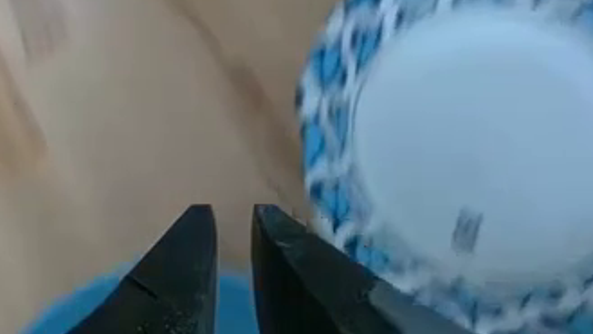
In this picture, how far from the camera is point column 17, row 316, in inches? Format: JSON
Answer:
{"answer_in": 11.0}
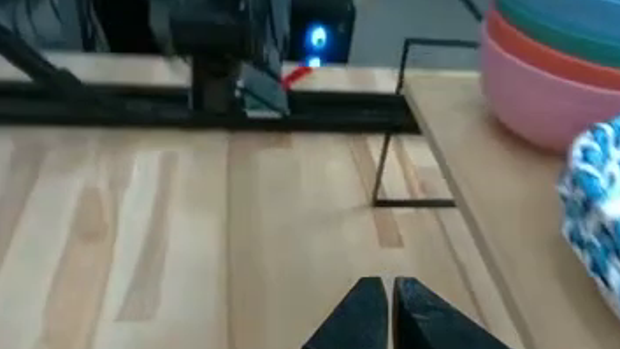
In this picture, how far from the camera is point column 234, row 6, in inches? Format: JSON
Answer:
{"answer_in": 23.9}
